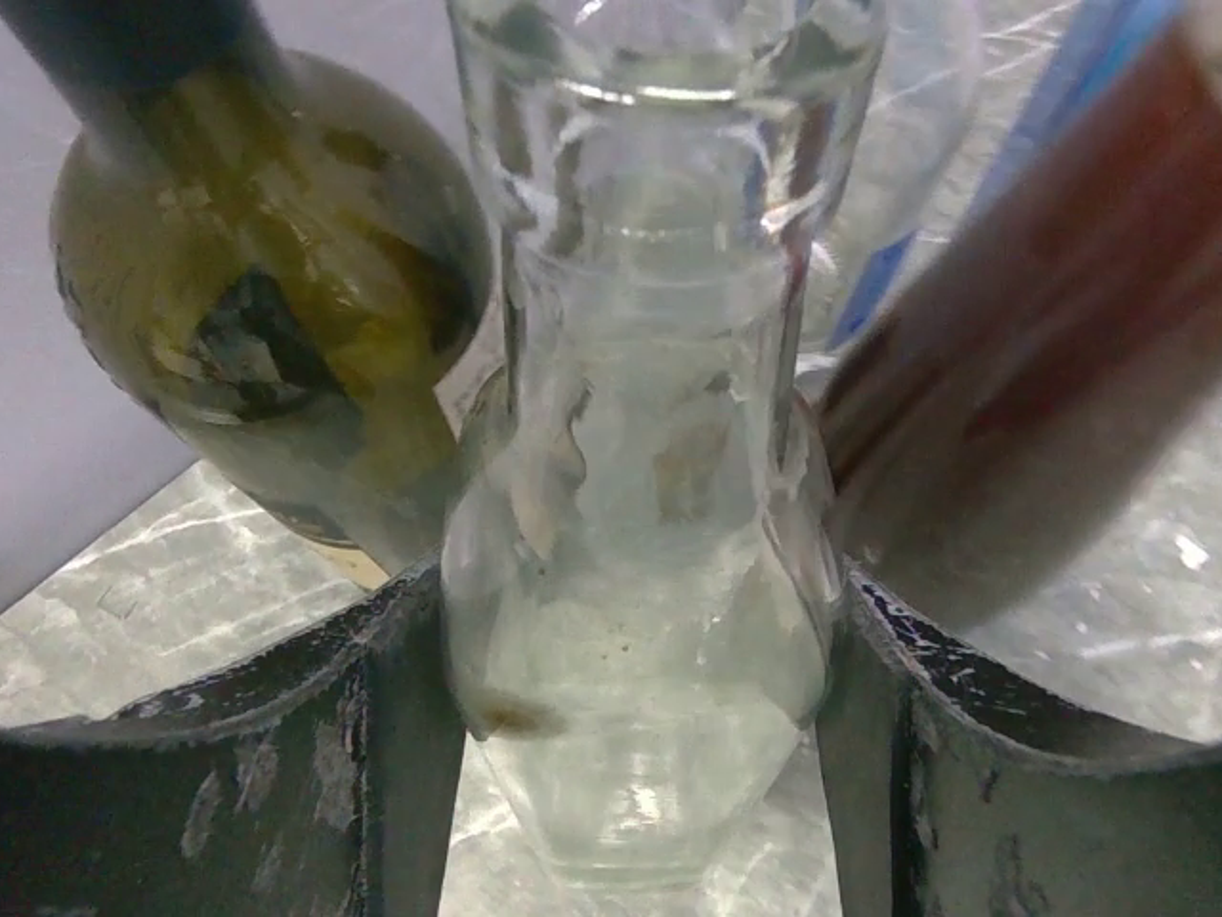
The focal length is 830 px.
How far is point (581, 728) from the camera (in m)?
0.113
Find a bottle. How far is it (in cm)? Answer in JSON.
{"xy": [273, 249], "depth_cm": 12.8}
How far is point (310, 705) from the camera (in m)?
0.078
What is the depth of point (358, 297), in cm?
13.7
